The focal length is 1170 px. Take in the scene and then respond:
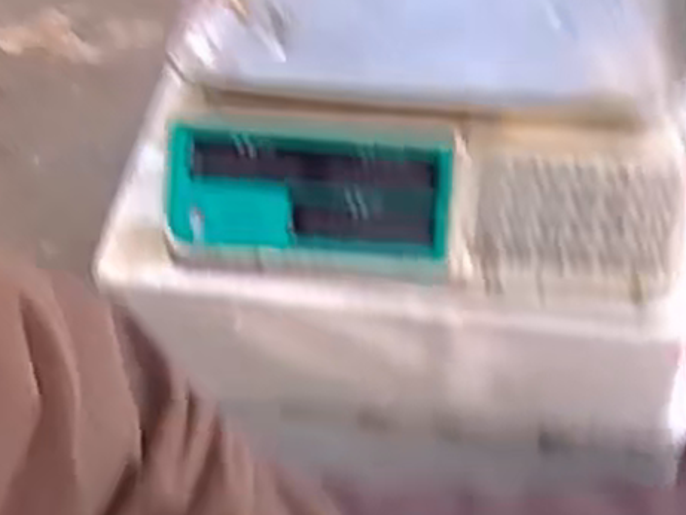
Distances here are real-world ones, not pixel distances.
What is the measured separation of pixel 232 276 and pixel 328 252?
66mm

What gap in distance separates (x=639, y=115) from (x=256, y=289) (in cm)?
26.4

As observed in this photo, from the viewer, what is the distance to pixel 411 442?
86.1 centimetres

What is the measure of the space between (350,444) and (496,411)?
0.123 meters

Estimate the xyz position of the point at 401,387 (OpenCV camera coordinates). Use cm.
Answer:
(4.0, 9.1, 81.0)

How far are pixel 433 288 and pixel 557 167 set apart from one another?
10.7 centimetres

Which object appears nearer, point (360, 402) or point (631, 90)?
point (631, 90)

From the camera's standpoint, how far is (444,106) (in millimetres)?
723

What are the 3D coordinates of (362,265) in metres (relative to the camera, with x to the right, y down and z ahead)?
(0.012, 0.005, 0.748)

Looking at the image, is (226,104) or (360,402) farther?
(360,402)

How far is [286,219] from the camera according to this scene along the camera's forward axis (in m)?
0.753

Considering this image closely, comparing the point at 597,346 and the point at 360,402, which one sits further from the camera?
the point at 360,402

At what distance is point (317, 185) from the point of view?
0.746 m

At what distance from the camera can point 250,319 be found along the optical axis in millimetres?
779

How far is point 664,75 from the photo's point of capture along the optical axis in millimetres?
703

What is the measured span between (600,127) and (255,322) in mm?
256

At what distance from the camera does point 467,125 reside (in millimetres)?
725

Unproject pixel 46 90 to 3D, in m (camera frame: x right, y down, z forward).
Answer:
(-0.348, -0.196, 1.389)

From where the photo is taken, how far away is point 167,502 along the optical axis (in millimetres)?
327

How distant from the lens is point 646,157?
710mm

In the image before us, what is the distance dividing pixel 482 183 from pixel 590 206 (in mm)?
67
